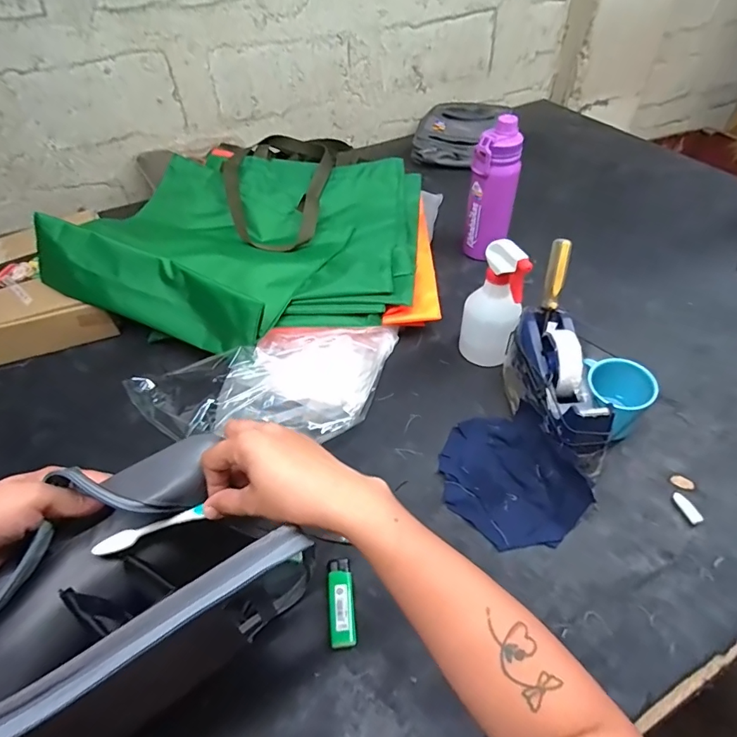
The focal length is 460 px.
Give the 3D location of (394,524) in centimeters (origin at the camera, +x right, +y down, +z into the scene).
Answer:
(1.7, 10.3, 30.2)

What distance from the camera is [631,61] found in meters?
1.364

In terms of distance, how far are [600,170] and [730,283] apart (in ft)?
1.454

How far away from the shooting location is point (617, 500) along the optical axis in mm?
529

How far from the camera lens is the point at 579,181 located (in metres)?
1.036

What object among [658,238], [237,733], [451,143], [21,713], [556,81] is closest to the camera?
[21,713]

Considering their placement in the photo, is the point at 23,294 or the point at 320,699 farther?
the point at 23,294

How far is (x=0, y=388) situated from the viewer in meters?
0.711

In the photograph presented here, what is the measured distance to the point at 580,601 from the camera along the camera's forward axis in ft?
1.502

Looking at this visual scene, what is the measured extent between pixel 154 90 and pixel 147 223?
0.389m

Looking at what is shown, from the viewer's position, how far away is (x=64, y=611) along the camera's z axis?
33.5 cm

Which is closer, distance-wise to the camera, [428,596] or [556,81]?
[428,596]

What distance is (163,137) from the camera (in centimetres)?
106.0

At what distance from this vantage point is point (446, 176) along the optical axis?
3.575 feet

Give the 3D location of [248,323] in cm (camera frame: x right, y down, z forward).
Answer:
(-16.5, -6.2, 63.3)

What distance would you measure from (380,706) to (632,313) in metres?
0.655

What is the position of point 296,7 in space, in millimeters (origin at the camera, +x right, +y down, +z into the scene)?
(-156, -787, 1000)

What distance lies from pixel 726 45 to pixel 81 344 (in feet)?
7.369

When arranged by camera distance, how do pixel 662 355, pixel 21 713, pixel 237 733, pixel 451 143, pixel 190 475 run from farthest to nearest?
pixel 451 143, pixel 662 355, pixel 237 733, pixel 190 475, pixel 21 713

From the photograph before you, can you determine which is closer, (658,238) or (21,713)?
(21,713)

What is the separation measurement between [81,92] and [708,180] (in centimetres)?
133.7

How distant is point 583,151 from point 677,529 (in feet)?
3.208

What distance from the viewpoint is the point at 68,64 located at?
911 millimetres
